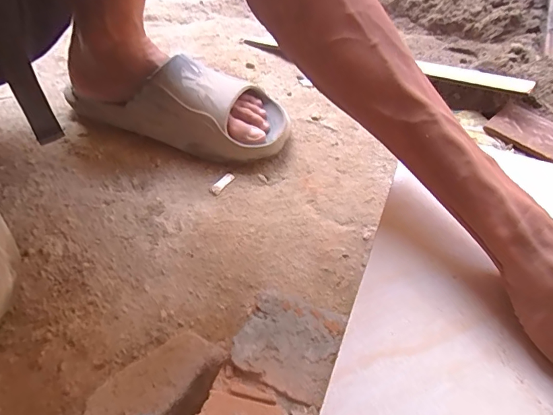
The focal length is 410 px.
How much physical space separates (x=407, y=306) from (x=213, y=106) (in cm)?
33.7

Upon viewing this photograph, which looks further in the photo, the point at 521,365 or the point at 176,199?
the point at 176,199

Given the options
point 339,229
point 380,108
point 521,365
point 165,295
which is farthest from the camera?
point 339,229

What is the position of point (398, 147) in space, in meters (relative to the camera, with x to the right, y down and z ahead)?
(0.086, -0.042, 0.284)

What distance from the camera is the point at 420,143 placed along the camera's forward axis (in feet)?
0.881

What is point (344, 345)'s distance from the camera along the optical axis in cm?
24.2

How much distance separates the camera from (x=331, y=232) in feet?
1.417

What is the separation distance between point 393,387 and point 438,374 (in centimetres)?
2.9

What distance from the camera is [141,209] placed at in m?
0.458

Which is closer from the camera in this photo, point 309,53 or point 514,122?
point 309,53

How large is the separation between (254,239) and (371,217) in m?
0.128

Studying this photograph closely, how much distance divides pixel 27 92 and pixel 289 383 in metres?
0.349

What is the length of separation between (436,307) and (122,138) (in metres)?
0.437

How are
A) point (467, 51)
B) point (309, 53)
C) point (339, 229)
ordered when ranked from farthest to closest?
point (467, 51) > point (339, 229) > point (309, 53)

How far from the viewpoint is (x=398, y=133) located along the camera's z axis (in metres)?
0.279

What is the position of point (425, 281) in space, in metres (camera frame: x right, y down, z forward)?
(0.104, 0.052, 0.275)

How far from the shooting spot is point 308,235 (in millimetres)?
428

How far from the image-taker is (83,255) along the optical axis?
1.361ft

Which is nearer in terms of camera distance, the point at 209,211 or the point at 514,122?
the point at 209,211

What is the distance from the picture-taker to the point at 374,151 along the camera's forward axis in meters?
0.526

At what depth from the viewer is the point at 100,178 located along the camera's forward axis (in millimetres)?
501

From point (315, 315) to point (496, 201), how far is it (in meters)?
0.134

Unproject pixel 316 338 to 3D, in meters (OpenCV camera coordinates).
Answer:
(0.026, 0.084, 0.257)
